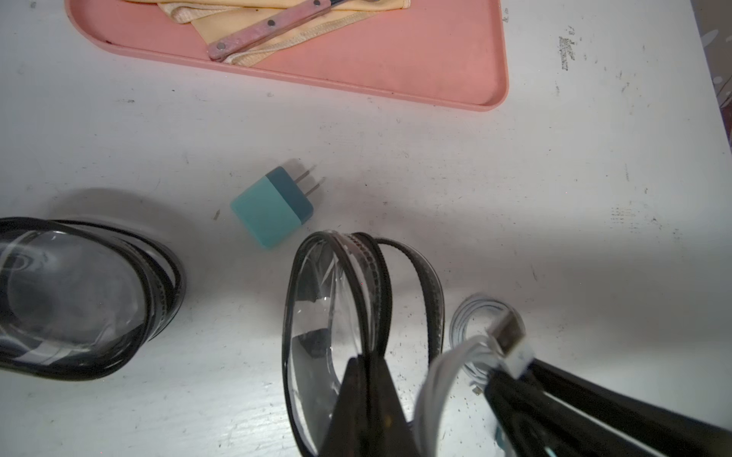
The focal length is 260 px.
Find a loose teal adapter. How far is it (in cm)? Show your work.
Pixel: (270, 208)
Endpoints: (260, 178), (299, 226)
Span in the image = √((299 − 260)² + (226 − 178)²) = 62 px
Real span ≈ 4.2 cm
Depth = focal length × real span ÷ span in the image = 260 × 4.2 ÷ 62 = 17.6 cm
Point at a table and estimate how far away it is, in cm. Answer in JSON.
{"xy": [554, 198], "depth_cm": 28.0}
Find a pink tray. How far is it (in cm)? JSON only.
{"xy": [455, 60], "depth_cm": 27.4}
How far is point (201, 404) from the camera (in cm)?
17.7
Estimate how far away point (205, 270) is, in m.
0.19
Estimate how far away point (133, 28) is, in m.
0.20
